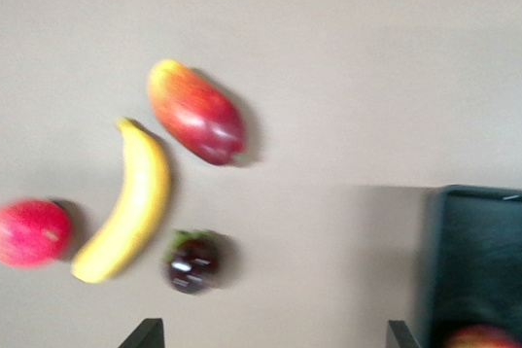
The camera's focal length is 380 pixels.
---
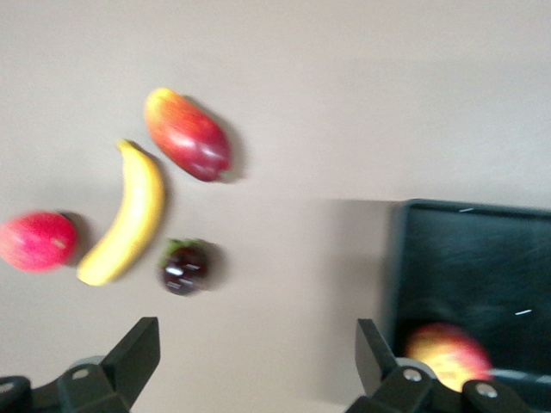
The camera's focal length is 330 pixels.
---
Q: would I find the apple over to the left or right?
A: left
